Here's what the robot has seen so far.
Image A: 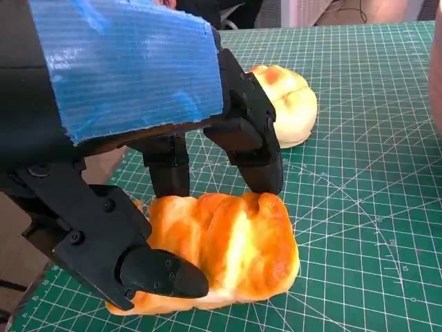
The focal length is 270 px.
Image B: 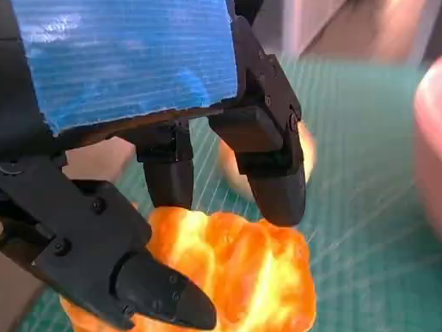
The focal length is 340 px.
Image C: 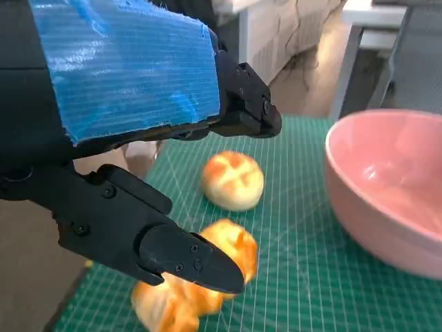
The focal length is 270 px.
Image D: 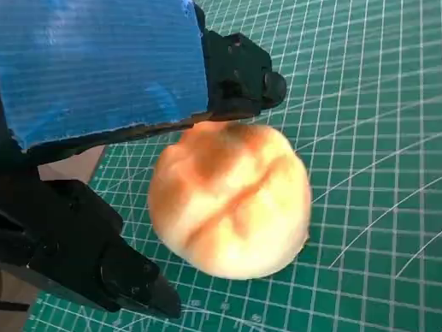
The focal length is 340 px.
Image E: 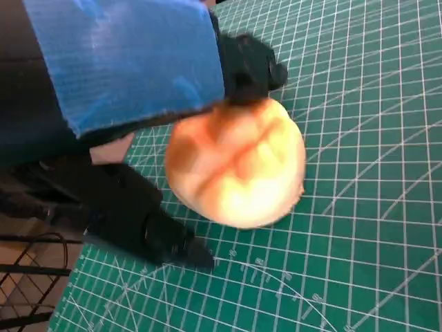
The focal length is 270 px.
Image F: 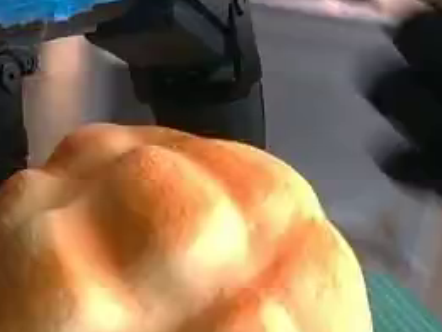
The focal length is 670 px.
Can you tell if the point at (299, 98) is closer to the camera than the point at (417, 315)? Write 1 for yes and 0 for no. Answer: 0
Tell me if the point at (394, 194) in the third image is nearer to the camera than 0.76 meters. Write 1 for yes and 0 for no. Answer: 1
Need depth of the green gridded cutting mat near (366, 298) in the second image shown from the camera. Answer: 0.204 meters
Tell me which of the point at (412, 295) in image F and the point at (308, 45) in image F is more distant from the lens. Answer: the point at (308, 45) in image F
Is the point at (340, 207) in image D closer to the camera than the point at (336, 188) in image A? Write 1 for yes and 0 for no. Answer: 1
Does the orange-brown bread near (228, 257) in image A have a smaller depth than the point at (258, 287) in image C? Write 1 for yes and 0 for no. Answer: 1
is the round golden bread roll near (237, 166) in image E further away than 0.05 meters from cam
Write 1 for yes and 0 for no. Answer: 1
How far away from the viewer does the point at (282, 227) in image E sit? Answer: 0.138 meters
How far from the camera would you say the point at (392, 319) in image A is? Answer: 0.132 meters
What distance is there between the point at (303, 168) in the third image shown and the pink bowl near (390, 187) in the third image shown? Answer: 0.109 meters
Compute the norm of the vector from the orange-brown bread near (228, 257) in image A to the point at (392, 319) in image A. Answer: 0.088 meters
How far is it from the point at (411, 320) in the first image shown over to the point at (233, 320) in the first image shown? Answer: 0.087 meters
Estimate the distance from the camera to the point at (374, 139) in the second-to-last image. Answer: 0.136 meters
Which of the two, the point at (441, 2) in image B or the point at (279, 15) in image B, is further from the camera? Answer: the point at (279, 15) in image B
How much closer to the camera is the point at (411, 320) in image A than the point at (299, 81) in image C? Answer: 2.232 meters
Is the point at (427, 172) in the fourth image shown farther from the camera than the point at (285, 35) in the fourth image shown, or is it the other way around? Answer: the point at (285, 35) in the fourth image shown
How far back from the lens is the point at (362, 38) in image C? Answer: 1.087 meters
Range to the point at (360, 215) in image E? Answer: 0.123 meters
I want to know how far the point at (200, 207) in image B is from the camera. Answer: 0.267 meters
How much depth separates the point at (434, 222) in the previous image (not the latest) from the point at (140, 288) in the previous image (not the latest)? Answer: 0.054 meters
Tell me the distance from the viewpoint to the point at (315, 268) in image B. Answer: 0.221 meters
